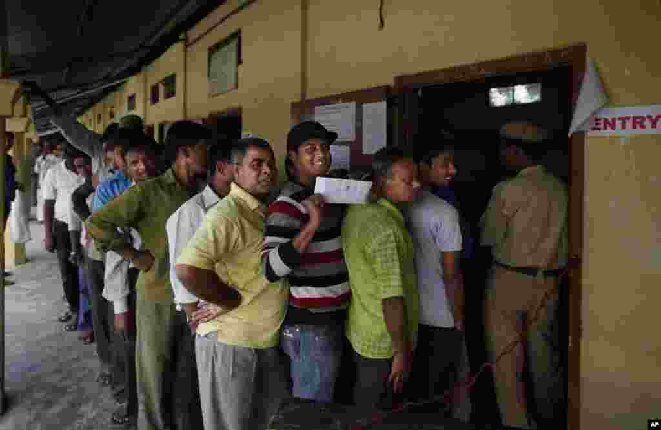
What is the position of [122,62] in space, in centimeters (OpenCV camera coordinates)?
(-354, -260, 790)

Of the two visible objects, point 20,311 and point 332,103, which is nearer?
point 332,103

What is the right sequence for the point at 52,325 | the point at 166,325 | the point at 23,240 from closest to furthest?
the point at 166,325, the point at 52,325, the point at 23,240

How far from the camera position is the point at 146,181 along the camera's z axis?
2479 millimetres

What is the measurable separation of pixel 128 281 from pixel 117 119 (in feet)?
31.2

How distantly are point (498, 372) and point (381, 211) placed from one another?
4.48ft

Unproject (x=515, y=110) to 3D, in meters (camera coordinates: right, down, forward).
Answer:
(1.44, -0.82, 3.61)

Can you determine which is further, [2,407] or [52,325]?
[52,325]

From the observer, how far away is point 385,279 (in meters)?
1.92

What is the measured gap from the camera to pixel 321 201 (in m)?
1.78

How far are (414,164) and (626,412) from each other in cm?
149

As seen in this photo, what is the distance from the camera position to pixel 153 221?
2.44 m

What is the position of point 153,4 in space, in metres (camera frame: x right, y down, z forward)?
(-1.93, -2.29, 5.04)

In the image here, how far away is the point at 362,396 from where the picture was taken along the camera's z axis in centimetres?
206

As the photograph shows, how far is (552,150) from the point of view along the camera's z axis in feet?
11.3

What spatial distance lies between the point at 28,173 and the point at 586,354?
29.1ft

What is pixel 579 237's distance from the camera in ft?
7.25

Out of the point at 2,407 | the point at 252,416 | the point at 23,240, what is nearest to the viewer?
the point at 252,416

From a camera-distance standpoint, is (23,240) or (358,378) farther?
(23,240)

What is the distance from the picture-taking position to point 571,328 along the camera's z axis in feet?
7.40

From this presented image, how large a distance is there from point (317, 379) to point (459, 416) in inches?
47.1

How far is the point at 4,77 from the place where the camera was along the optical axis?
305 centimetres

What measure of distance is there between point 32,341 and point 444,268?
3.92 meters
